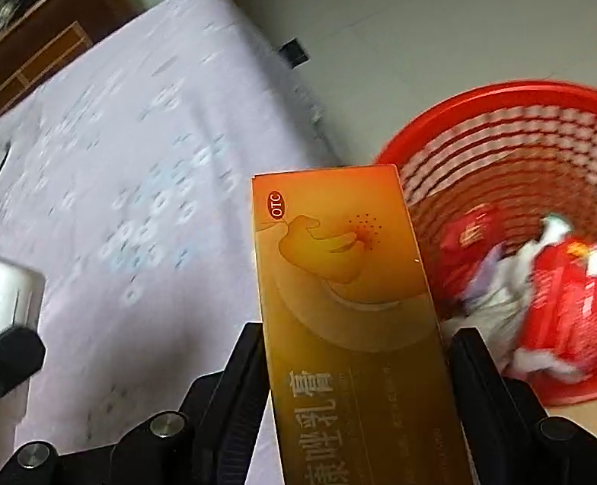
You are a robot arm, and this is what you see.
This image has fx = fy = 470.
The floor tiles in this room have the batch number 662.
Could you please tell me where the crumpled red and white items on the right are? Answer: In the red basket
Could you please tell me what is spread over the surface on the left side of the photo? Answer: It is a pale cloth with a flower pattern.
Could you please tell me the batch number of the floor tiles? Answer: The batch number of the floor tiles is 662.
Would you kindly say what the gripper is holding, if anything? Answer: The gripper is holding an orange box with an OTC mark on it.
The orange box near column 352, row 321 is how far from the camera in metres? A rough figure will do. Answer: 0.12
